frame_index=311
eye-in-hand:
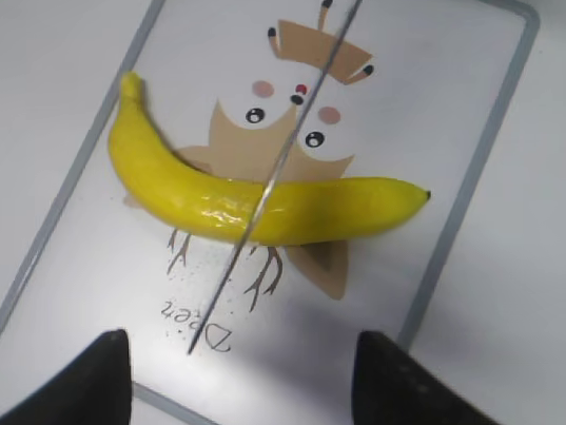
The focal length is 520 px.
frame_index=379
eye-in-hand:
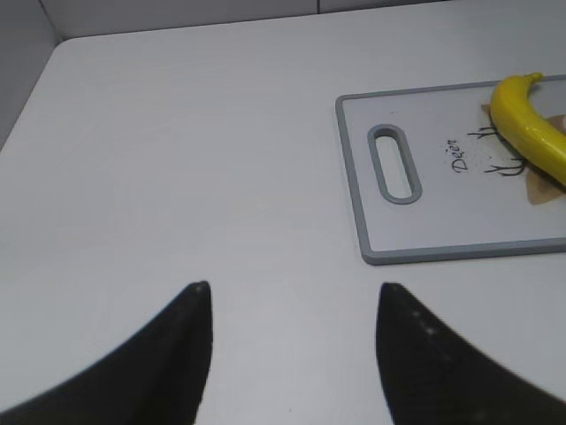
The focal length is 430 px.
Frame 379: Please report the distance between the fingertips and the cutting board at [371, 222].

About 28.8 centimetres

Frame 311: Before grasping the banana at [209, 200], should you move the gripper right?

No

